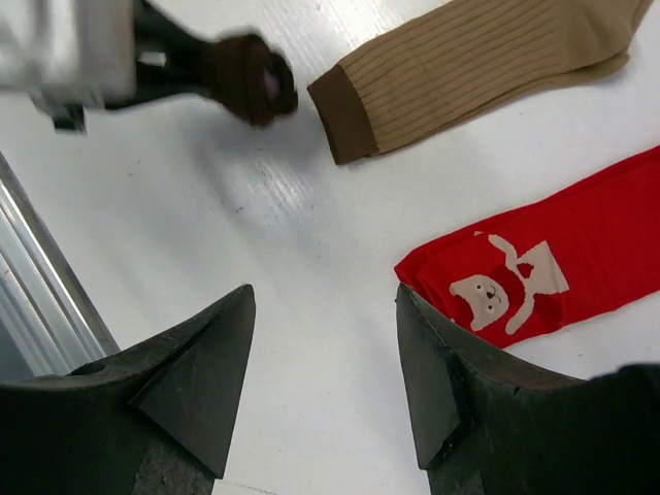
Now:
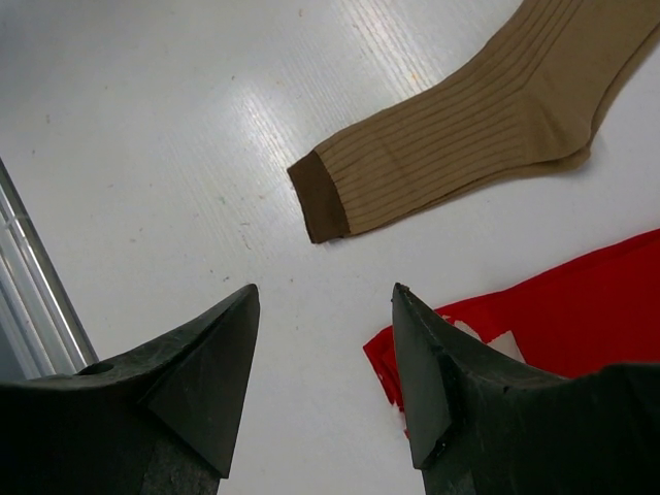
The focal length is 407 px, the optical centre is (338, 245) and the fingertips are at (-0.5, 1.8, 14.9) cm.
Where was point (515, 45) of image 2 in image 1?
out of view
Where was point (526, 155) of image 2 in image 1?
[562, 62]
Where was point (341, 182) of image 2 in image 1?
[368, 97]
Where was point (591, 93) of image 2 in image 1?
out of view
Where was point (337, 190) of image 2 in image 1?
[363, 106]
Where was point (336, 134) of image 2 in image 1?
[363, 46]
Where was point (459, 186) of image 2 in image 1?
[492, 97]
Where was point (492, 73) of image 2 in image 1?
out of view
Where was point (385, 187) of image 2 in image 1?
[415, 101]
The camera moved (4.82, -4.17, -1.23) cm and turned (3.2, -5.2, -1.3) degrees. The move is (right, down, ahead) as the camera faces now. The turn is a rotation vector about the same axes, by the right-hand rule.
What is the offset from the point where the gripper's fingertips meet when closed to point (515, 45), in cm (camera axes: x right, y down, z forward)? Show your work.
Same point in image 1: out of view, so can't triangulate
Depth by eye: about 25.7 cm
Right of the camera: about 11.3 cm
Down from the camera: about -12.8 cm
Offset = (right, down, depth) - fingertips = (11.3, -12.8, 25.7) - (-0.5, 1.8, 14.9) = (11.8, -14.6, 10.8) cm
Is that point where the fingertips would close? no
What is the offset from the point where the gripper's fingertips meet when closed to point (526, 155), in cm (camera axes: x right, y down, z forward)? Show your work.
Same point in image 1: (562, 62)
Lens distortion: small
With the camera's turn undone = (562, 62) rotated by (-3.2, 5.2, 1.3) degrees = (611, 85)
Parallax in x = 611 - 526 = 85 px
Pixels from centre = 611 - 338 = 273 px
Depth = (focal length * move right - pixels from centre * move ahead) / parallax = (407 * 4.82 - 273 * (-1.23)) / 85 = (1961.74 - (-335.79)) / 85 = 2297.53 / 85 = 27.0 cm
Right of the camera = (x - centre x) * depth / focal length = (526 - 338) * 27.0 / 407 = 12.5 cm
Down from the camera = (y - centre y) * depth / focal length = (155 - 245) * 27.0 / 407 = -6.0 cm
Offset = (right, down, depth) - fingertips = (12.5, -6.0, 27.0) - (-0.5, 1.8, 14.9) = (13.0, -7.8, 12.1) cm
Is that point where the fingertips would close? no
